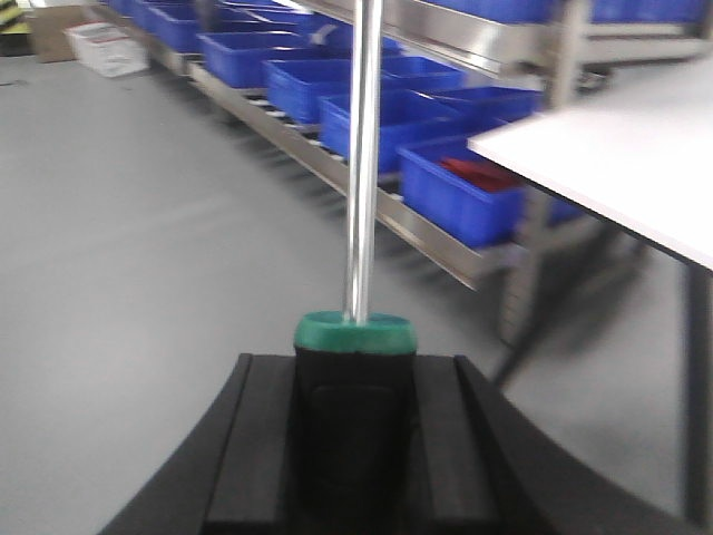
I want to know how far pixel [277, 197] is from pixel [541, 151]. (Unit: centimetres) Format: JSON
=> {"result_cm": 149.9}
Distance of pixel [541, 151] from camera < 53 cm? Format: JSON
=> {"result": false}
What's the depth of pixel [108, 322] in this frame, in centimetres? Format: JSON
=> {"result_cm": 174.1}
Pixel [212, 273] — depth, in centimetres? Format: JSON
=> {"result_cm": 194.8}
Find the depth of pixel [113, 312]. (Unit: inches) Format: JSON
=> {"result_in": 70.1}
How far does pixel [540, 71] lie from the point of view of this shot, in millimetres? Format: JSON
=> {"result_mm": 1182}
